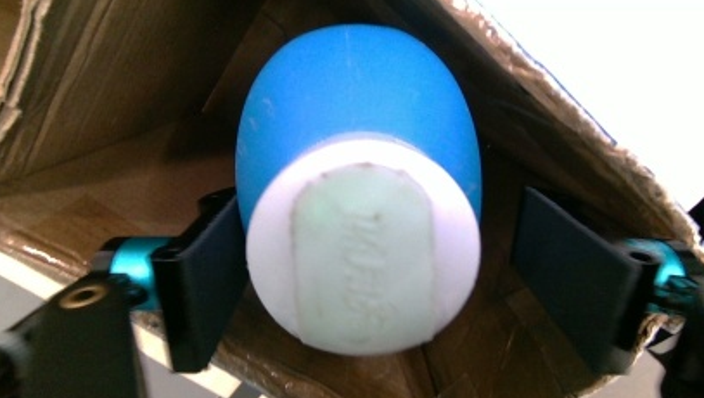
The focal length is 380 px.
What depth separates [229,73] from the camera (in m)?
0.223

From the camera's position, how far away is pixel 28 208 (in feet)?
0.288

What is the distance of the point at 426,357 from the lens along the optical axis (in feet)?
0.466

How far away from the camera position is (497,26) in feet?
0.219

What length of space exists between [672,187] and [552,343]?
0.224 metres

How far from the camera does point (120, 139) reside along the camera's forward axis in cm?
13.5

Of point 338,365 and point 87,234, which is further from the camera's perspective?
point 338,365

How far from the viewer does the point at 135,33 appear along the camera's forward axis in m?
0.101

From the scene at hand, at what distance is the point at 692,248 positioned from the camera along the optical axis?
7.0 centimetres

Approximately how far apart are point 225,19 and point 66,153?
0.097 meters

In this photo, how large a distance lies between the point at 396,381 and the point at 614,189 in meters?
0.091

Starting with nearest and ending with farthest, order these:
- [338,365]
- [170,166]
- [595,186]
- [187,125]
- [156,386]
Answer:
1. [595,186]
2. [338,365]
3. [170,166]
4. [187,125]
5. [156,386]

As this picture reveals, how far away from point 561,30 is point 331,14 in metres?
0.135

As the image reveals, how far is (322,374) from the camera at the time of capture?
0.355 ft

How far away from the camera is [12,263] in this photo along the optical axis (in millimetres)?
281

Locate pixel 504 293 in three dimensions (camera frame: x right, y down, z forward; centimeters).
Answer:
(5.8, 3.6, 14.3)

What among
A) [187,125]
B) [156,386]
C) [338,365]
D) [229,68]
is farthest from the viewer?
[156,386]

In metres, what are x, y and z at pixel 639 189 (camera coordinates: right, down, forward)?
(0.060, -0.002, 0.078)

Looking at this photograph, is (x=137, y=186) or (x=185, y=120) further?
(x=185, y=120)

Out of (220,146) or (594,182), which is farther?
(220,146)

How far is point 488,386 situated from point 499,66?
103mm

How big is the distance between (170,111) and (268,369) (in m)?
0.131

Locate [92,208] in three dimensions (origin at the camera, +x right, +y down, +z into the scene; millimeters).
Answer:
(-71, 3, 101)
